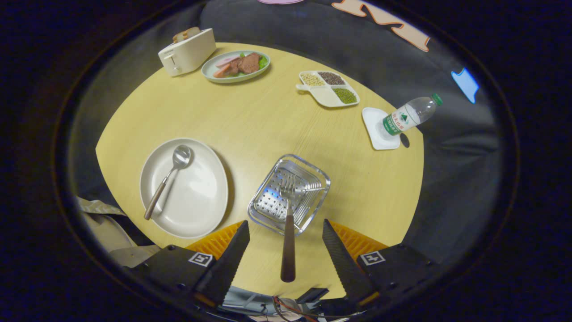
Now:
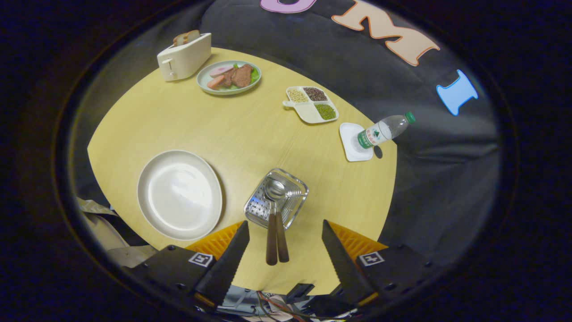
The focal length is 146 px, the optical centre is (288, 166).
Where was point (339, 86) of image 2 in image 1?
[355, 71]
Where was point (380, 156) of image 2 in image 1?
[407, 145]
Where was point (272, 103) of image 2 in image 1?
[285, 88]
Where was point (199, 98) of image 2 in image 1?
[205, 88]
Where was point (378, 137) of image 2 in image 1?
[407, 121]
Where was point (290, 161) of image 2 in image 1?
[308, 149]
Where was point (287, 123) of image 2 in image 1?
[302, 107]
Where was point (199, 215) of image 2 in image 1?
[203, 210]
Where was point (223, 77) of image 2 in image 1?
[229, 65]
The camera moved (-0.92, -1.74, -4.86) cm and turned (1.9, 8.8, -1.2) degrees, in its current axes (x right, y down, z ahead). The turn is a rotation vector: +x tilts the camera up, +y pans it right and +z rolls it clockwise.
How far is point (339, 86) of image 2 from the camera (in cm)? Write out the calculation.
In image 1: (355, 71)
Lens distortion: too large to triangulate
Depth ≈ 48.1 cm
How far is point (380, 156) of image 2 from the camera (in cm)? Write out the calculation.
In image 1: (407, 145)
Lens distortion: too large to triangulate
Depth ≈ 46.1 cm
